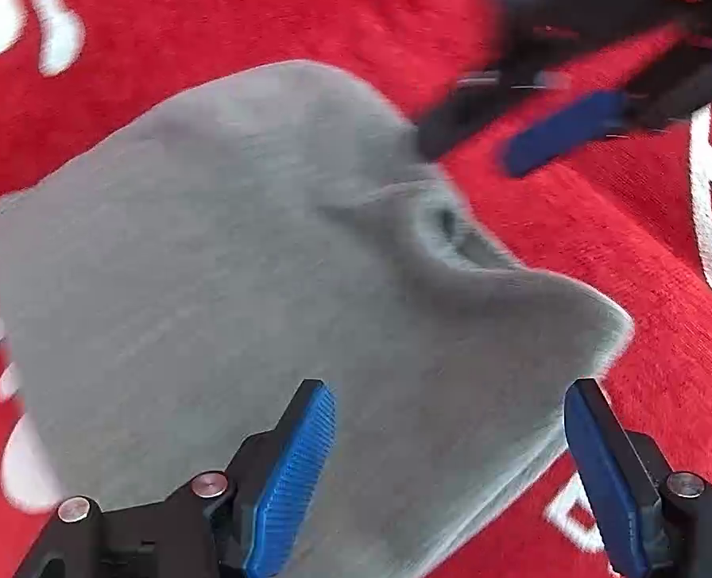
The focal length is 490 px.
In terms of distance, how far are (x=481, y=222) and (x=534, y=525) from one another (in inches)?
5.84

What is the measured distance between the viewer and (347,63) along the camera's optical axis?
0.302m

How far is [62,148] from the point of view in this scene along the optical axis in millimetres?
277

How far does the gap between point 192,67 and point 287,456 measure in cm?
28.9

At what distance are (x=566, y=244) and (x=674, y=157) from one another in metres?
0.099

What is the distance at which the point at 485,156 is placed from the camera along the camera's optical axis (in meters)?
0.257

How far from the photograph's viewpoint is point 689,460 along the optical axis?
0.182 meters

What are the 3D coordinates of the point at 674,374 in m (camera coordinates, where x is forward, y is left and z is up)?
(0.200, -0.152, -0.045)

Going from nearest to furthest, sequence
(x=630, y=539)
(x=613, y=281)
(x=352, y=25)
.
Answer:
(x=630, y=539) < (x=613, y=281) < (x=352, y=25)

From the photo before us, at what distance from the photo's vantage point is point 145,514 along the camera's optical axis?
0.077 m

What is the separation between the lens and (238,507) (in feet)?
0.254

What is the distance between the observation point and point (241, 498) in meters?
0.079

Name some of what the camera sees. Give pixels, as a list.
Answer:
- small grey knitted garment (254,309)

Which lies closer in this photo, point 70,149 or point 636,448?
point 636,448

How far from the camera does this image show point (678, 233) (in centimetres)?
22.8

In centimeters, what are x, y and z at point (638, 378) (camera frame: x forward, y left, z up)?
(20.1, -13.1, -4.5)

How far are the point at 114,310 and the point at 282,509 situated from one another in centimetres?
15.0

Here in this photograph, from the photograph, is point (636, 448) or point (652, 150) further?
point (652, 150)
